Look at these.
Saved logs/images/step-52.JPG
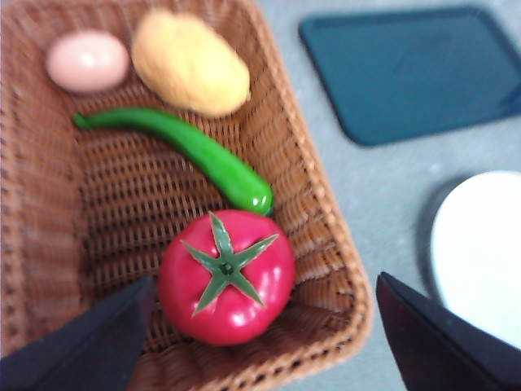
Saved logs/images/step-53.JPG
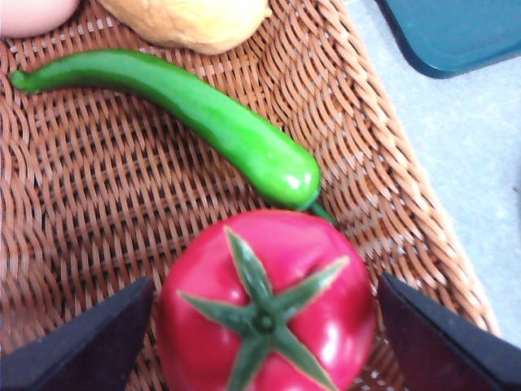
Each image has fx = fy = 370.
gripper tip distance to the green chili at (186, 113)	9.6 cm
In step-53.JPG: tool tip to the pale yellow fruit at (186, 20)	12.8 cm
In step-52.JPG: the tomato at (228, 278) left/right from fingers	left 2.2 cm
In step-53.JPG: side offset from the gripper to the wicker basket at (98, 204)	left 8.6 cm
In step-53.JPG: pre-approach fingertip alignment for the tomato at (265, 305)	left 0.1 cm, down 0.2 cm
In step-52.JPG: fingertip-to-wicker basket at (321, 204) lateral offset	right 3.6 cm
